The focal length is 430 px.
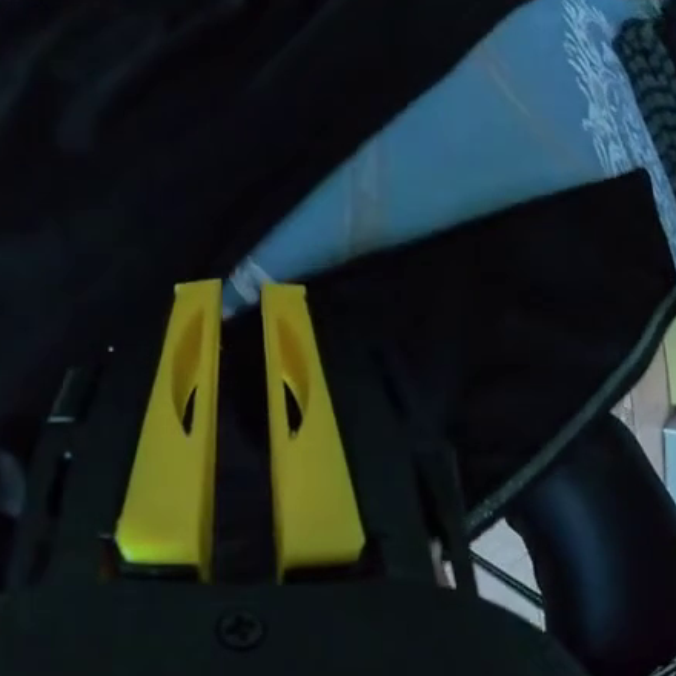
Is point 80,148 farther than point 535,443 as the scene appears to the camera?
No

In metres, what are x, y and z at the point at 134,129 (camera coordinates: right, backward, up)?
(-0.170, -0.315, 0.180)

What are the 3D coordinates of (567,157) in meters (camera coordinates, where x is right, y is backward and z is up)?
(0.360, -0.583, 0.258)

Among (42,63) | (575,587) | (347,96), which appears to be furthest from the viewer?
(575,587)

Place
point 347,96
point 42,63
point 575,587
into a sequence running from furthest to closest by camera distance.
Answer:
point 575,587 → point 347,96 → point 42,63

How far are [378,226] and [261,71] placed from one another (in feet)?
0.63

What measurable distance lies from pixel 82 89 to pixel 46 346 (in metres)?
0.23

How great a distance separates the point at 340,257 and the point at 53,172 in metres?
0.27

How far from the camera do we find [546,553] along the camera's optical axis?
0.62 meters

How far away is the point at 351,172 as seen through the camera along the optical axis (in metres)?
0.41

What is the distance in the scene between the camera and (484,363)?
46.5 centimetres

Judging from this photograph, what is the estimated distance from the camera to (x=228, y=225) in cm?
35.5

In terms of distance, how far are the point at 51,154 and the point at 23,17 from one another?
0.16 metres

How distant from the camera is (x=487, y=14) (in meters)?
0.52

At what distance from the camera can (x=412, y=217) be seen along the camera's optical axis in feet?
1.46

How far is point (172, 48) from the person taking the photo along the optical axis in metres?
0.33

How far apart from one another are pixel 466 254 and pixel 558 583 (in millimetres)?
542

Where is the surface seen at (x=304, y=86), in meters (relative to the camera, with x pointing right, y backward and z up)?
(-0.024, -0.386, 0.249)

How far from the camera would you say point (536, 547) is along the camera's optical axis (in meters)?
0.64

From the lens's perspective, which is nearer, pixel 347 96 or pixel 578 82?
pixel 347 96

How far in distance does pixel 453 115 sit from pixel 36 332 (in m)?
0.50

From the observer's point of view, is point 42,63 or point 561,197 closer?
point 42,63

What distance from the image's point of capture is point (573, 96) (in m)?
0.61
